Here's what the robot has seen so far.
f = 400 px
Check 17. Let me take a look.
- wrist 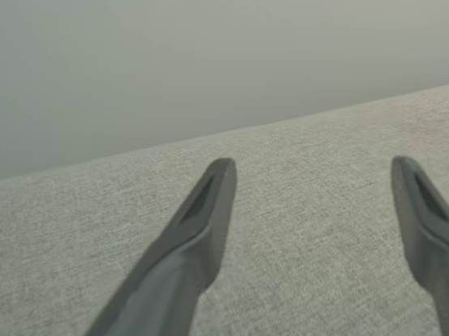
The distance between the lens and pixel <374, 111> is 29 cm.
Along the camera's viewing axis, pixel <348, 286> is 14 cm out.
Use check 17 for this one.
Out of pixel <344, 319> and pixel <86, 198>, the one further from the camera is pixel <86, 198>.
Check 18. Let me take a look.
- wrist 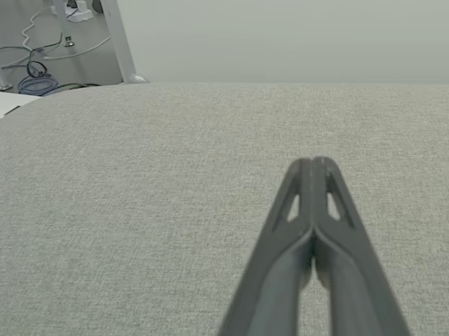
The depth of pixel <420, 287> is 22 cm.
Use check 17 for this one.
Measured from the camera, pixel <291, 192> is 19 cm away.
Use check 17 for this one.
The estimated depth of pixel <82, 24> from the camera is 39 cm.
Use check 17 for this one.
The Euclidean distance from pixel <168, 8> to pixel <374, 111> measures 24 cm.
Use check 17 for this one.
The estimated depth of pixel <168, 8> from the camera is 40 cm.
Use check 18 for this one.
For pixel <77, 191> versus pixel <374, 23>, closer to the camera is pixel <77, 191>.
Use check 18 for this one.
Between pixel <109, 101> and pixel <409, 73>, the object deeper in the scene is pixel <409, 73>.
